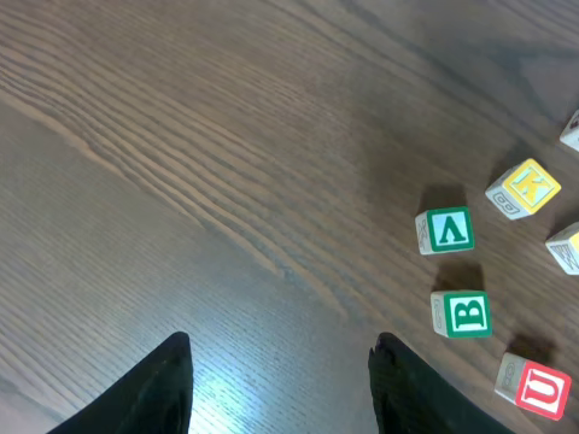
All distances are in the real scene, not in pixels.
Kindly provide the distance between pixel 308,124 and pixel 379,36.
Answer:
Approximately 9.9 centimeters.
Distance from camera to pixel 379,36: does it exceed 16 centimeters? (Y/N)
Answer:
Y.
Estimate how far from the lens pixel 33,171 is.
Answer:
Approximately 33.5 centimeters.
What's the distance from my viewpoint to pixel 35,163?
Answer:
Approximately 33.6 centimeters.
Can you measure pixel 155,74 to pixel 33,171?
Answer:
Approximately 13.7 centimeters.
